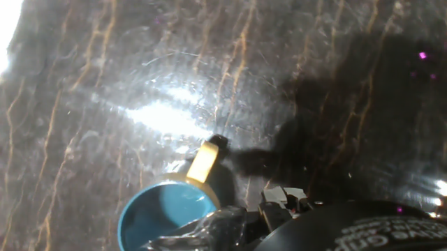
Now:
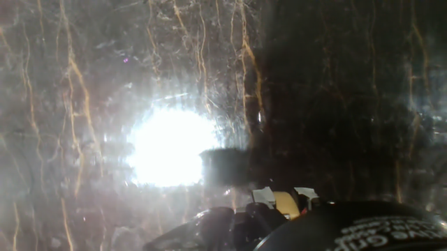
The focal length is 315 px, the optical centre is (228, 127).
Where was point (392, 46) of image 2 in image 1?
[349, 84]
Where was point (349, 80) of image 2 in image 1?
[307, 95]
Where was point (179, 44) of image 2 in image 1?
[195, 14]
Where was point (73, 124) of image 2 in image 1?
[93, 39]
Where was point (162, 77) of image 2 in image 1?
[172, 33]
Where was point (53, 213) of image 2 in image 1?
[50, 96]
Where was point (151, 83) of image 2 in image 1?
[162, 33]
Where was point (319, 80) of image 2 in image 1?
[286, 85]
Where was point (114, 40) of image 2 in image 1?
out of view
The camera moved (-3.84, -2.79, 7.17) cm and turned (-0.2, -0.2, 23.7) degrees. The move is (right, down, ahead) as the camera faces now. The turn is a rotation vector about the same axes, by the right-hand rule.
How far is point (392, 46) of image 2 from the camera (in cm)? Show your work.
Same point in image 1: (349, 84)
Lens distortion: small
With the camera's turn undone = (349, 84) rotated by (0.2, 0.2, -23.7) degrees = (323, 38)
Parallax in x = 323 - 392 = -69 px
Pixels from centre = 323 - 228 = 95 px
Depth = (focal length * move right - pixels from centre * move ahead) / parallax = (315 * (-3.84) - 95 * 7.17) / (-69) = (-1209.6 - 681.15) / (-69) = -1890.75 / (-69) = 27.4 cm
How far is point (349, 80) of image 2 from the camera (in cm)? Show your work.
Same point in image 1: (307, 95)
Lens distortion: small
With the camera's turn undone = (307, 95) rotated by (0.2, 0.2, -23.7) degrees = (288, 65)
Parallax in x = 288 - 349 = -61 px
Pixels from centre = 288 - 228 = 60 px
Depth = (focal length * move right - pixels from centre * move ahead) / parallax = (315 * (-3.84) - 60 * 7.17) / (-61) = (-1209.6 - 430.2) / (-61) = -1639.8 / (-61) = 26.9 cm
